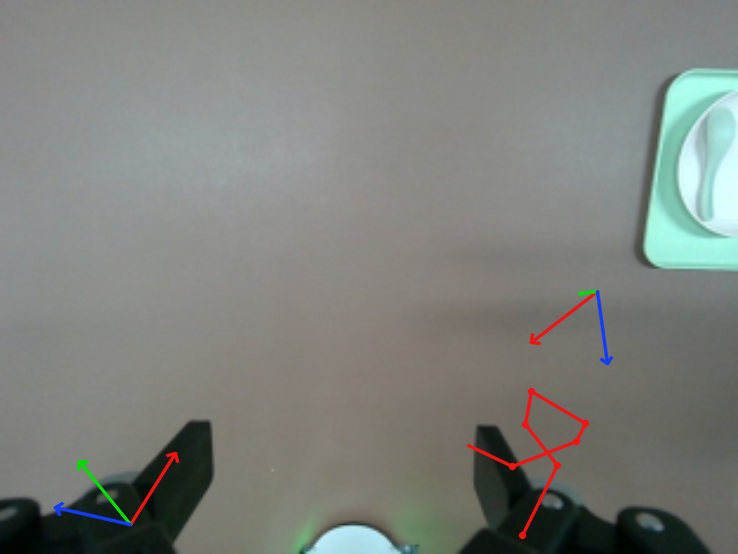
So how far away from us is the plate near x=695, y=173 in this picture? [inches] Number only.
24.0

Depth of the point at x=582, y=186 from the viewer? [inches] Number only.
24.6

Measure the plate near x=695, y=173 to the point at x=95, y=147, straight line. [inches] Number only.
32.7

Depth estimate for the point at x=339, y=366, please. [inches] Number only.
26.5

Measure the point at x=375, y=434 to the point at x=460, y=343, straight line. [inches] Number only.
7.7

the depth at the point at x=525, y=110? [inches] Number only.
23.8

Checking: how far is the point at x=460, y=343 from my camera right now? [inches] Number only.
26.2

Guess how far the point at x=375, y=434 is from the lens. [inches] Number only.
27.3

